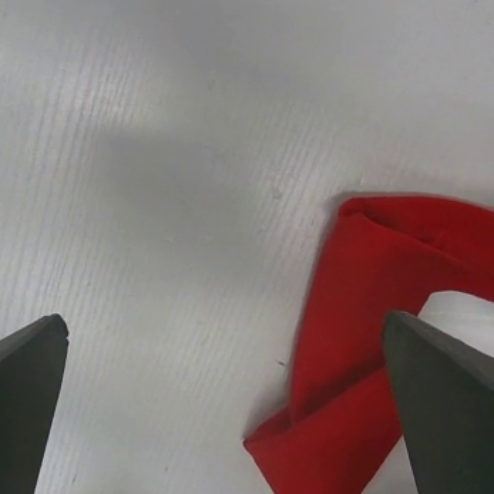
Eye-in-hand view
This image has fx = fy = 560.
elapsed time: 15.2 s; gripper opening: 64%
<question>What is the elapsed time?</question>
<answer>The elapsed time is 15.2 s.</answer>
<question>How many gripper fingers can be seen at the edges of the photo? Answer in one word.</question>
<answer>Two</answer>
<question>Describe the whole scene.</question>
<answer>A piece of red fabric lies folded on a pale grey surface with faint streaks, towards the lower right. Something white is partly visible beside the fabric at the right edge. Dark gripper fingers reach in from the lower left and lower right.</answer>
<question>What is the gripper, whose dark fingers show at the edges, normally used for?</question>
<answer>It is normally used for grasping and holding objects so they can be picked up or moved.</answer>
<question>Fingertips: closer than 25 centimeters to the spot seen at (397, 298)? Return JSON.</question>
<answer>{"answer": true}</answer>
